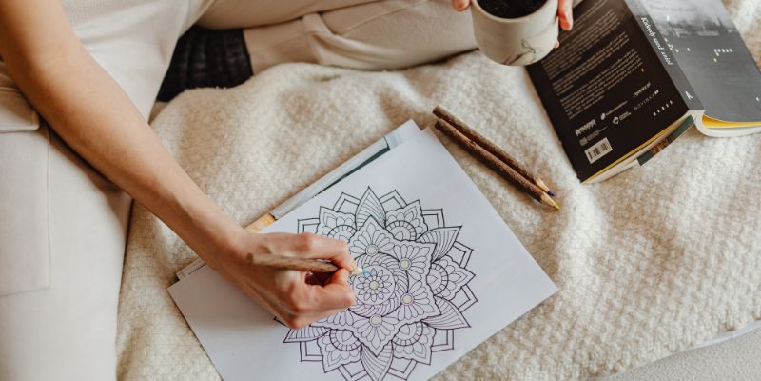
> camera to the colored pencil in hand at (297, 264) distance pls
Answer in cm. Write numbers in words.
Seventy-seven centimetres.
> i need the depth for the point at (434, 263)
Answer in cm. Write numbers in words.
Eighty-nine centimetres.
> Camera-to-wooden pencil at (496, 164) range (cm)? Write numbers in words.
Ninety-two centimetres.
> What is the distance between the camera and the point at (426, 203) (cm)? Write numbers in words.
Ninety-two centimetres.
